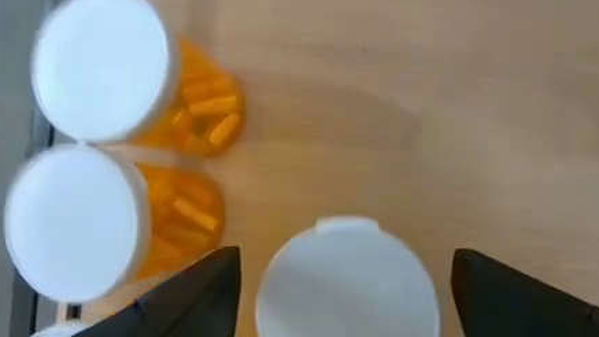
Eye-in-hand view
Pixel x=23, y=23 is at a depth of 137.6 centimeters.
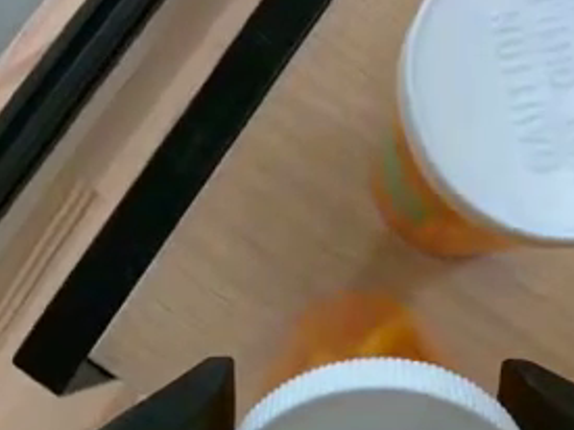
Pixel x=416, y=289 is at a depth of 14.7 centimeters.
